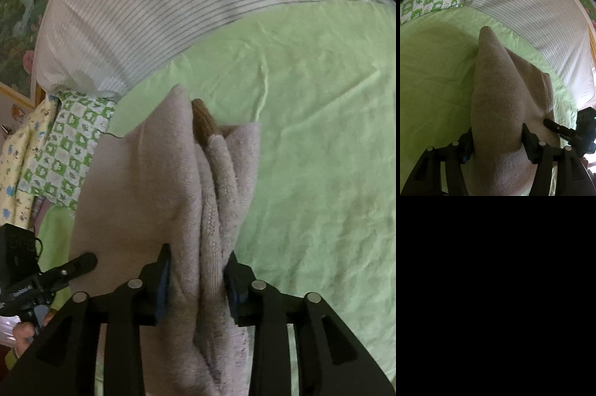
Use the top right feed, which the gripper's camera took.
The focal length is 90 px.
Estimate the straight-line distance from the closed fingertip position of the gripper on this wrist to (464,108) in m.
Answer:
0.061

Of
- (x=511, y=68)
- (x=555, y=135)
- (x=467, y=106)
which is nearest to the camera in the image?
(x=511, y=68)

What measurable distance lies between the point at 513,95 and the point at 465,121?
0.084m

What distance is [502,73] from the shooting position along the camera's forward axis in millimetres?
111

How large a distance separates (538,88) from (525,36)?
0.862ft

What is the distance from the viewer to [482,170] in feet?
0.235

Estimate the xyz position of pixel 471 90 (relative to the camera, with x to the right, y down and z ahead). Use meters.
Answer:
(-0.046, -0.014, 0.161)

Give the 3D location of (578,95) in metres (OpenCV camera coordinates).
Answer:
(0.692, -0.031, 0.581)

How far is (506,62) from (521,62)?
0.307 feet

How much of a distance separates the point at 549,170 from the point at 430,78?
18.5cm

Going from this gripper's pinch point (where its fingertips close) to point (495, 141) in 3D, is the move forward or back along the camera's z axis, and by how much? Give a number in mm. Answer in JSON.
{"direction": "back", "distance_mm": 46}

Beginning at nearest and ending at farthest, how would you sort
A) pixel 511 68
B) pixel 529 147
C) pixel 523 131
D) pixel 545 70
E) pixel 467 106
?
pixel 529 147 → pixel 523 131 → pixel 511 68 → pixel 467 106 → pixel 545 70

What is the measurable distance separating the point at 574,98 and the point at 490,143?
0.863 meters

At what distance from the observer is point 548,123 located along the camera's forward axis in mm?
177

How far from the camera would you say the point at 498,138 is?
0.085 m

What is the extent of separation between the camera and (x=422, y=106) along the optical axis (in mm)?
102

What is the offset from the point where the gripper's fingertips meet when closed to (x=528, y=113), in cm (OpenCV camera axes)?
(5.0, -1.3, 1.9)

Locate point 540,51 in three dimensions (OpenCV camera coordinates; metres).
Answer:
(0.195, -0.216, 0.356)

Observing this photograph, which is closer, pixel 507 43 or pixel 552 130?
pixel 552 130

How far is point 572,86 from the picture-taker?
0.502 m

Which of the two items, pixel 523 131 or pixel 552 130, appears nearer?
pixel 523 131

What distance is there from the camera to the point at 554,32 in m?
0.256

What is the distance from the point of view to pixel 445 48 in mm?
148

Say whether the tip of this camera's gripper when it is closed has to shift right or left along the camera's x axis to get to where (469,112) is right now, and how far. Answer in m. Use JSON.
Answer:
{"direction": "left", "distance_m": 0.048}

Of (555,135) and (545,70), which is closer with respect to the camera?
(555,135)

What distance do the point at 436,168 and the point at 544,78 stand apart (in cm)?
25.4

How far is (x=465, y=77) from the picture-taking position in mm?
162
